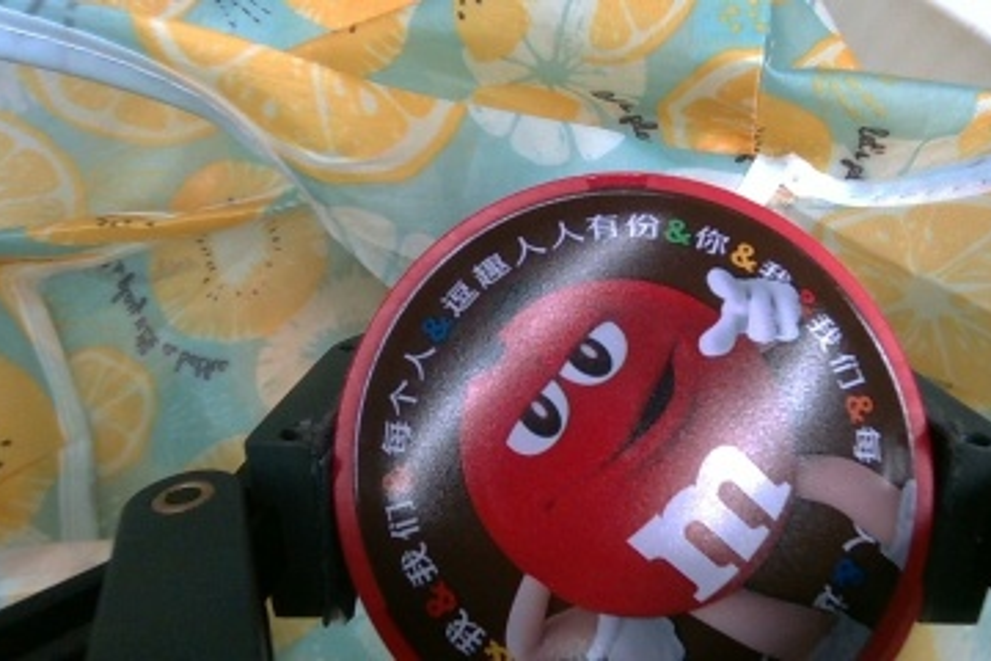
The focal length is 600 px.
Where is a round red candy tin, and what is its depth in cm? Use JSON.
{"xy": [634, 488], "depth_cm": 6.8}
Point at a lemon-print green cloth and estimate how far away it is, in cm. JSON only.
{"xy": [194, 252], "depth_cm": 15.1}
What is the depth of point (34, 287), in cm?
14.5
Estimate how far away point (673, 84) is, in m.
0.12
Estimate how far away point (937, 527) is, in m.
0.07
